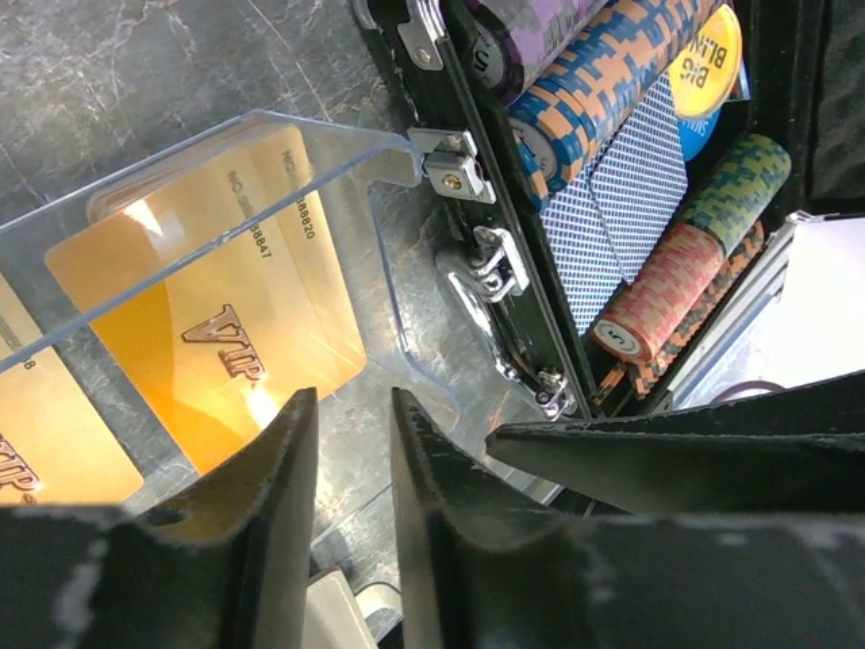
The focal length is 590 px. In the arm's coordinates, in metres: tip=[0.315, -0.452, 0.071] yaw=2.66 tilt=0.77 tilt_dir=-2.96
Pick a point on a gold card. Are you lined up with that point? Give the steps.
Gold card: pixel (15, 446)
Going straight down, the gripper lands at: (280, 348)
Gap right in the picture ≈ -0.071 m
Gap up in the picture ≈ -0.015 m
Picture right, in the arm's axes = (cos(yaw), sin(yaw)) = (cos(2.66), sin(2.66)) = (-0.886, 0.463)
Picture up, in the arm's axes = (-sin(yaw), cos(yaw)) = (-0.463, -0.886)
Move = gap right × picture right + gap up × picture up = -0.071 × (-0.886, 0.463) + (-0.015) × (-0.463, -0.886) = (0.070, -0.020) m
Target = tip + move = (0.315, -0.452) + (0.070, -0.020) = (0.385, -0.472) m
Distance to move = √(0.070² + (-0.020)²) = 0.073 m
Lined up (within 0.02 m)? 0.073 ≥ 0.02, so no
